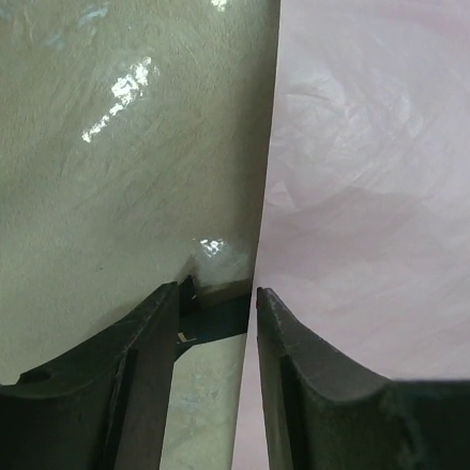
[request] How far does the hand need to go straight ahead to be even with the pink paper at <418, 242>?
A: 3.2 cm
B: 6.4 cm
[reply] A
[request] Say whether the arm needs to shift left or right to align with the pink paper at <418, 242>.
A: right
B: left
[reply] A
